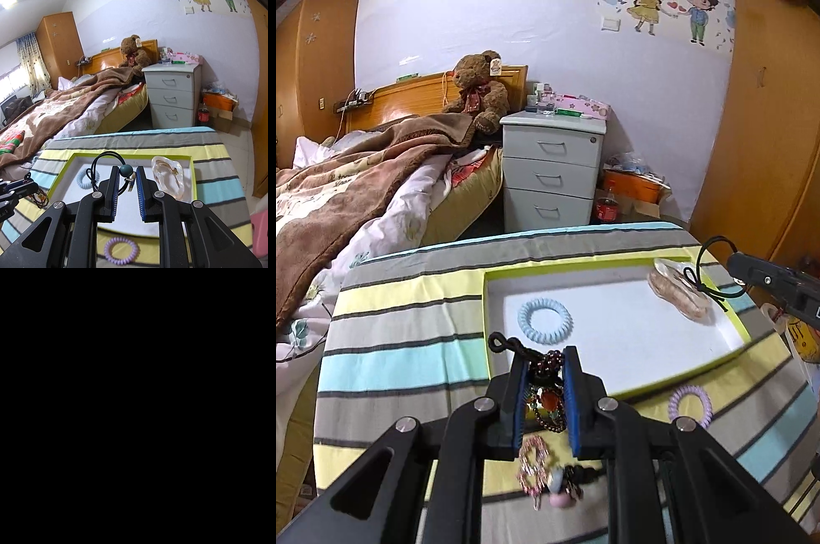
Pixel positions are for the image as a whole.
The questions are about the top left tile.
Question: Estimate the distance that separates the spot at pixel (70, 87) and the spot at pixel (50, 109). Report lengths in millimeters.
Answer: 591 mm

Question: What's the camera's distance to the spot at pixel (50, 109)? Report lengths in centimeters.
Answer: 102.7 cm

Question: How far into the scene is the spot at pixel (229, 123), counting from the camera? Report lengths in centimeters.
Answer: 88.9 cm

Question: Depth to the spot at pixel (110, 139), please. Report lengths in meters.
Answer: 0.365 m

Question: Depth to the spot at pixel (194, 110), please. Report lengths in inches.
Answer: 36.0 in

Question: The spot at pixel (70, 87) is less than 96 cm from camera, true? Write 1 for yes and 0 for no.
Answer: 0

